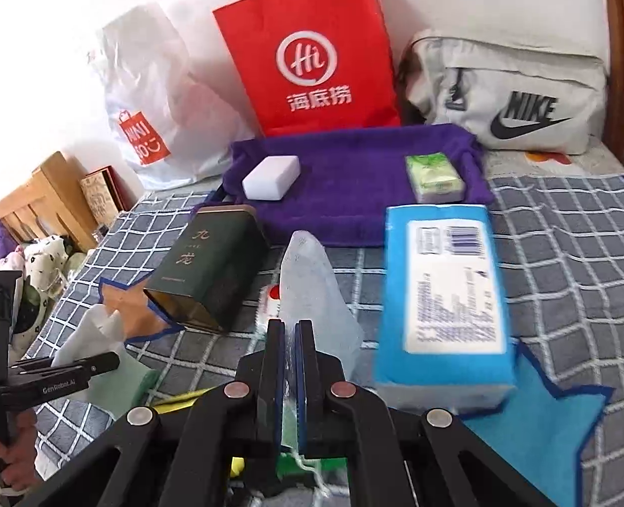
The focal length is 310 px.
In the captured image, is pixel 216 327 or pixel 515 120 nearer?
pixel 216 327

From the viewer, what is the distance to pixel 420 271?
0.684 feet

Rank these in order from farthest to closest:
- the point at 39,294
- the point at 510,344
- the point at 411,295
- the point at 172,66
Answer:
the point at 39,294
the point at 172,66
the point at 411,295
the point at 510,344

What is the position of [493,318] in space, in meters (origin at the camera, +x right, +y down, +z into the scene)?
(0.115, 0.041, 0.169)

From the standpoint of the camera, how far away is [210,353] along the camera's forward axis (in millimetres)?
266

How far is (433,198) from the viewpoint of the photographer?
319mm

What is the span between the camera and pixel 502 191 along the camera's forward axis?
31.9cm

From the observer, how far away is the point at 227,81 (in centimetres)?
51.8

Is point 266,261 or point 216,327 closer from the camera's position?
point 216,327

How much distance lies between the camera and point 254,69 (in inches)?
15.77

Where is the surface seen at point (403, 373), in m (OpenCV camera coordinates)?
(0.053, 0.069, 0.164)

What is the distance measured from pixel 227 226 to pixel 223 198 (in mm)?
134

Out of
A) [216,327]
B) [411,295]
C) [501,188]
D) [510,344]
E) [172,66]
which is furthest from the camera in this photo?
[172,66]

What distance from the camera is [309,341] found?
10.2 cm

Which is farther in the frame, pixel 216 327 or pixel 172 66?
pixel 172 66

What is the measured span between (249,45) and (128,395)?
471 millimetres

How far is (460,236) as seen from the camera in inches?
8.61

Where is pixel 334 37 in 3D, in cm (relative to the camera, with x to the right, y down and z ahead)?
(3.6, -29.0, 34.3)

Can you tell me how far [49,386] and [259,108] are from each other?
46.4 centimetres

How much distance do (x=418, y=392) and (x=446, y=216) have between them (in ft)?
0.462

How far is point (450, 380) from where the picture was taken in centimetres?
15.3

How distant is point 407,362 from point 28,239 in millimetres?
1794

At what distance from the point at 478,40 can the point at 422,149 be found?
0.188m
